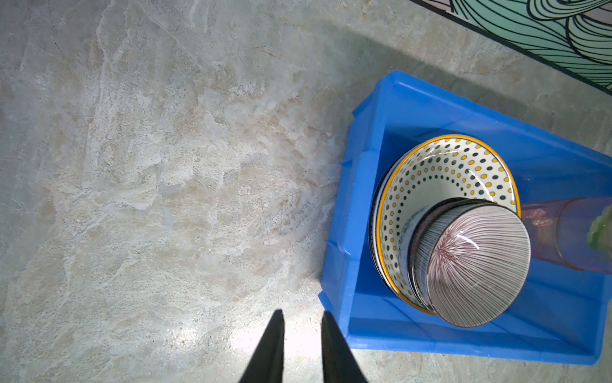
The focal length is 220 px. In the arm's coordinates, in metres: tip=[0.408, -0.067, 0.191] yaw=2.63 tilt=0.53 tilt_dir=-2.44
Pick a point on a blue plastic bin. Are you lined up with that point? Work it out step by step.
Blue plastic bin: pixel (551, 326)
Spot straight below the gripper: (270, 243)
Gap right in the image ≈ 0.395 m
Gap up in the image ≈ -0.115 m
Image right, in the arm's axes = (cos(yaw), sin(yaw)) = (cos(2.63), sin(2.63)) = (-0.872, 0.490)
Image up, in the arm's axes = (-sin(yaw), cos(yaw)) = (-0.490, -0.872)
Move = gap right · image right + gap up · image up = 0.395 · (-0.872, 0.490) + (-0.115) · (-0.490, -0.872) = (-0.288, 0.294) m
Target = tip + move = (0.408, -0.067) + (-0.288, 0.294) = (0.120, 0.227) m
Distance to move = √((-0.288)² + 0.294²) = 0.412 m
Lined up (within 0.02 m)? 0.412 ≥ 0.02, so no
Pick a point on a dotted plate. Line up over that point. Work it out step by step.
Dotted plate: pixel (453, 166)
Spot straight below the gripper: (270, 243)
Gap right in the image ≈ 0.237 m
Gap up in the image ≈ 0.093 m
Image right, in the arm's axes = (cos(yaw), sin(yaw)) = (cos(2.63), sin(2.63)) = (-0.872, 0.490)
Image up, in the arm's axes = (-sin(yaw), cos(yaw)) = (-0.490, -0.872)
Move = gap right · image right + gap up · image up = 0.237 · (-0.872, 0.490) + 0.093 · (-0.490, -0.872) = (-0.252, 0.035) m
Target = tip + move = (0.408, -0.067) + (-0.252, 0.035) = (0.156, -0.032) m
Distance to move = √((-0.252)² + 0.035²) = 0.254 m
Lined up already (within 0.02 m)? 0.254 ≥ 0.02, so no
